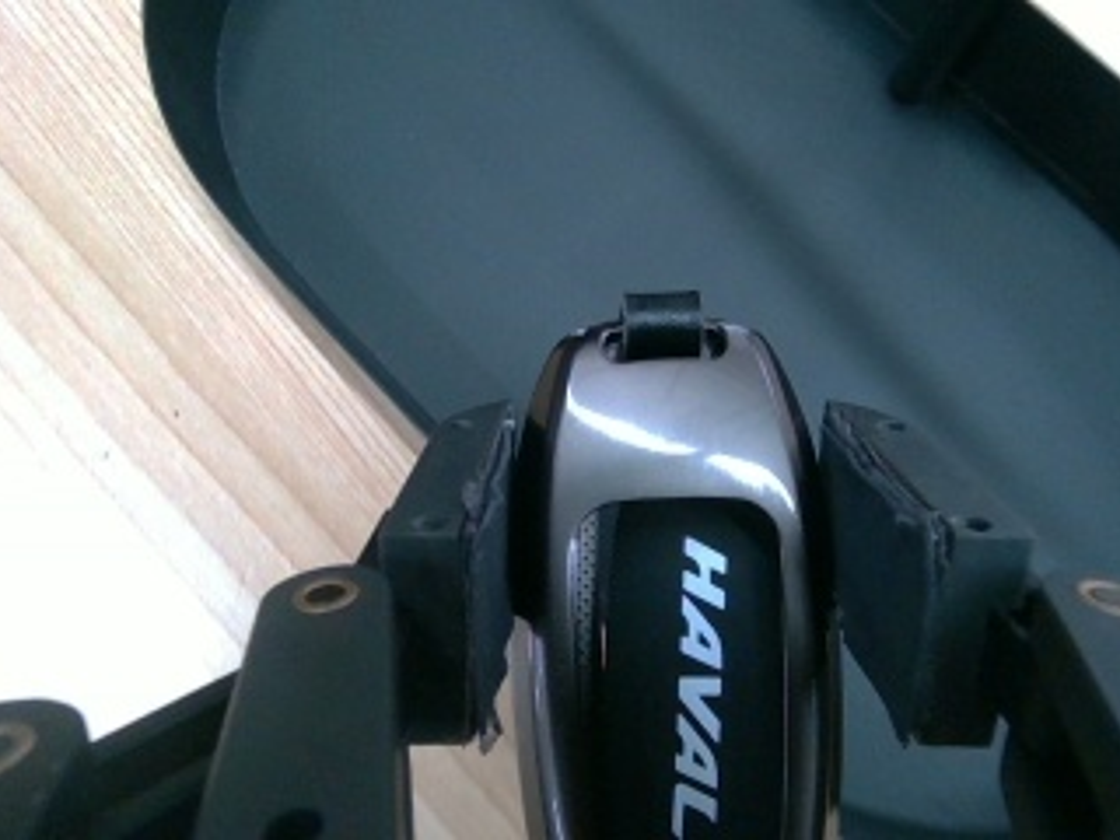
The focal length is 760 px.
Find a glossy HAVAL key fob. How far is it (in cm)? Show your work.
Location: (673, 663)
Endpoints: (517, 571), (825, 563)
Apparent span = sqrt((825 - 517)^2 + (571 - 563)^2) = 308 px
Actual span: about 3.7 cm
Distance = focal length * actual span / apparent span = 760 * 3.7 / 308 = 9.1 cm
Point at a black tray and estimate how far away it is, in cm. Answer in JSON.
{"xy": [484, 166], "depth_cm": 18.6}
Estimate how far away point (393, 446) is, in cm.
17.6
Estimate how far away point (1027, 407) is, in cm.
17.6
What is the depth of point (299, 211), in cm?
18.4
